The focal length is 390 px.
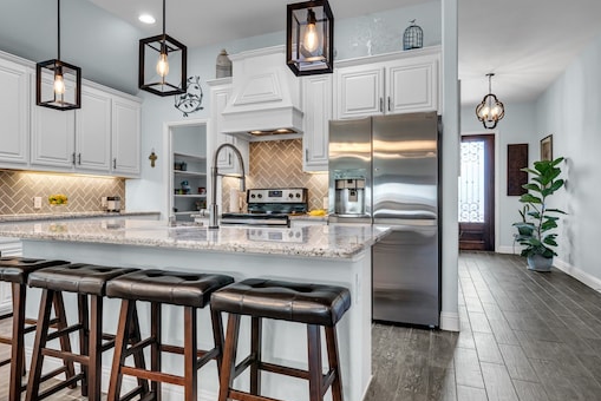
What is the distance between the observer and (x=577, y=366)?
255cm

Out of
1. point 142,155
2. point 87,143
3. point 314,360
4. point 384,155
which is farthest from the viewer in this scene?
point 142,155

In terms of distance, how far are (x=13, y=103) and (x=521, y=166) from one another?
8.20m

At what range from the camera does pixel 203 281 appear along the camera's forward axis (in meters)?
1.56

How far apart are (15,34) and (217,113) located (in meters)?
2.19

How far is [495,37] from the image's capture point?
16.6 feet

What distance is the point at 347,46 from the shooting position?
4570mm

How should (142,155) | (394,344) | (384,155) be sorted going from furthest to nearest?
(142,155) → (384,155) → (394,344)

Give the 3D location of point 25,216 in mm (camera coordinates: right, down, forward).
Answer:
(-2639, 153, 3564)

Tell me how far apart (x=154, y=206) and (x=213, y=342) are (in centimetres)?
385

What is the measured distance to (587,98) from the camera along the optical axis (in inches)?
205

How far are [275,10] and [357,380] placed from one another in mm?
4109

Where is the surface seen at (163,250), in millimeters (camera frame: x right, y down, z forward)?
(-729, 267, 2004)

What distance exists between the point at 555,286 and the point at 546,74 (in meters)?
3.44

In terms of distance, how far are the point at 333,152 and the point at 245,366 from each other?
8.19 feet

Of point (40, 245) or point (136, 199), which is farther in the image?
point (136, 199)

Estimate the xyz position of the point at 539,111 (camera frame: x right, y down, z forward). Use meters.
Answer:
(4.50, -1.68, 7.58)

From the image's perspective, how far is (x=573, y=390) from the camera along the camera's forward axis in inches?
87.3

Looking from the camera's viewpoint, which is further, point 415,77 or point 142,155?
point 142,155

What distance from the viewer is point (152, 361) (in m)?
1.84

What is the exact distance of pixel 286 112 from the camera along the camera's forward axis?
4.13 m

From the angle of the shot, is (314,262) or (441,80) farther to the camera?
(441,80)

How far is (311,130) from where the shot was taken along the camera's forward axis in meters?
4.28
